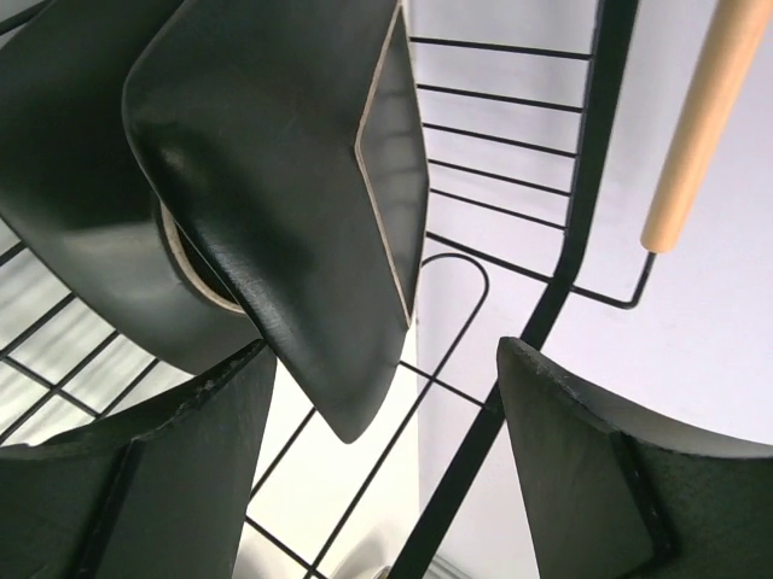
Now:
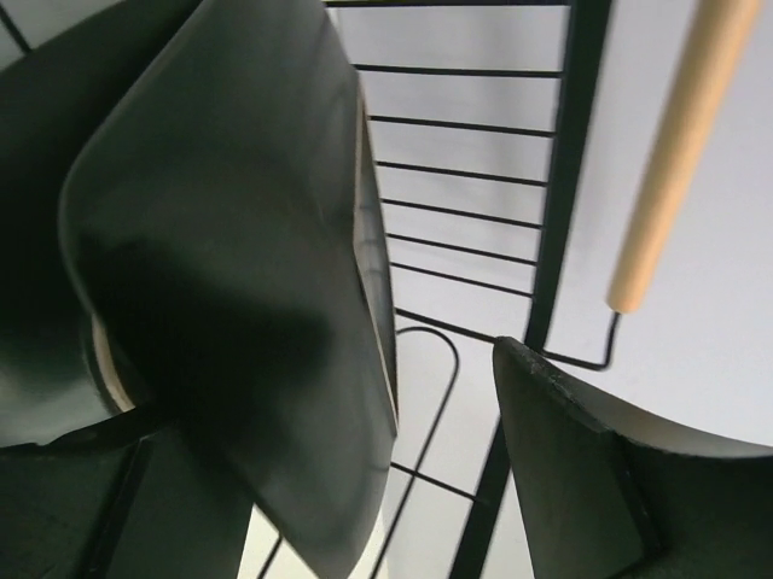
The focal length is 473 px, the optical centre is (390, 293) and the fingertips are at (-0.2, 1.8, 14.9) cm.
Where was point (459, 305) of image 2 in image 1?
[495, 235]
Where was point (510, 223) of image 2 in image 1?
[546, 152]
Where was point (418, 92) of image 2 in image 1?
[472, 15]
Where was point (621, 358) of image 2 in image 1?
[651, 299]
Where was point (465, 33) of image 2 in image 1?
out of view
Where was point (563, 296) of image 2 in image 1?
[596, 231]
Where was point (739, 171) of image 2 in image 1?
out of view
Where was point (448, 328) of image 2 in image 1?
[482, 257]
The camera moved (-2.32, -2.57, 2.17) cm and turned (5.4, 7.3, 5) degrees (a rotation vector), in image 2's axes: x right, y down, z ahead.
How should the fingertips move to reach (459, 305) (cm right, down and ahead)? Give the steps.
In image 1: (495, 235)
Lens distortion: small
Corrected for the turn = (495, 235) rotated by (-5.4, -7.3, -5) degrees = (429, 274)
Parallax in y = 274 - 305 = -31 px
Pixels from centre = 274 - 293 = -19 px
Depth = (focal length · move down - pixels from centre · move ahead) / parallax = (473 · (-2.57) - (-19) · 2.17) / (-31) = (-1215.61 - (-41.23)) / (-31) = -1174.38 / (-31) = 37.9 cm
Right of the camera = (x - centre x) · depth / focal length = (459 - 390) · 37.9 / 473 = 5.5 cm
Down from the camera = (y - centre y) · depth / focal length = (305 - 293) · 37.9 / 473 = 1.0 cm
Offset = (right, down, depth) - fingertips = (5.5, 1.0, 37.9) - (-0.2, 1.8, 14.9) = (5.7, -0.8, 23.0) cm
If I closed now, would that point be between the fingertips? no
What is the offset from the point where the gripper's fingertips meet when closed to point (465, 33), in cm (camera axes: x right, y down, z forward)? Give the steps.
In image 1: out of view, so can't triangulate
Depth by eye ≈ 26.6 cm
Right of the camera ≈ 4.3 cm
Down from the camera ≈ -14.8 cm
Offset = (right, down, depth) - fingertips = (4.3, -14.8, 26.6) - (-0.2, 1.8, 14.9) = (4.5, -16.6, 11.7) cm
If I closed now, would that point be between the fingertips? no
